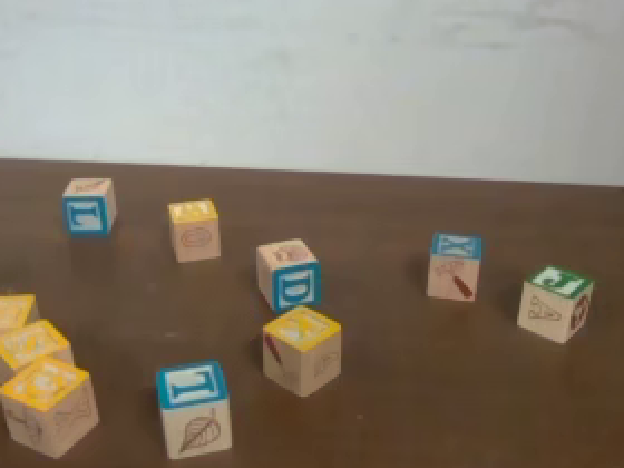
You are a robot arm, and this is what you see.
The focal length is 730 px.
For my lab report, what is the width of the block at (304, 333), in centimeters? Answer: 3.9
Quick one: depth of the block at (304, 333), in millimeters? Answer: 369
